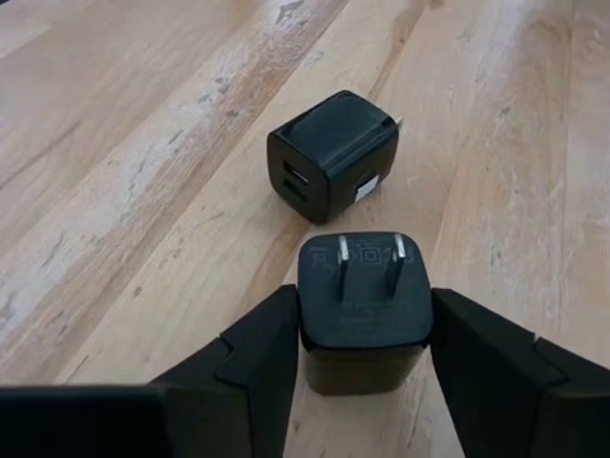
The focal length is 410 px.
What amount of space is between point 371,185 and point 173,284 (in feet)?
0.263

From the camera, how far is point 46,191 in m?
0.165

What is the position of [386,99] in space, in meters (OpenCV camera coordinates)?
(0.041, -0.064, 0.205)

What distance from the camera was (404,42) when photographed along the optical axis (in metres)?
0.238

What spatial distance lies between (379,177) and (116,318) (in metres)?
0.104

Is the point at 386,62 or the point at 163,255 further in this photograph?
the point at 386,62

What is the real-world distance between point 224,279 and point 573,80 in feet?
0.708

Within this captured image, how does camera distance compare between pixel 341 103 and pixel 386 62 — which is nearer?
pixel 341 103

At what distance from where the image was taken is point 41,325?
0.432 ft

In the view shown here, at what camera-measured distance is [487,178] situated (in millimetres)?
174

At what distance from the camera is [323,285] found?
9.8cm

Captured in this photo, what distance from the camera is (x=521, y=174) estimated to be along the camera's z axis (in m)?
0.176

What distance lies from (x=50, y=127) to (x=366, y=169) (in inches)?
5.61

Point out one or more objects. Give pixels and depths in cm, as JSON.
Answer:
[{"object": "black charging adapter", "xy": [365, 305], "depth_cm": 9.5}]

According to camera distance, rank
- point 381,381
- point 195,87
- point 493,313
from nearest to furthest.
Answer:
point 493,313 → point 381,381 → point 195,87

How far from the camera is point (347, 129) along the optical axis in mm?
144

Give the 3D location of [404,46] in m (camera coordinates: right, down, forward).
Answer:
(0.058, -0.105, 0.236)

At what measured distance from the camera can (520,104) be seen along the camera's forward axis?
20.6cm
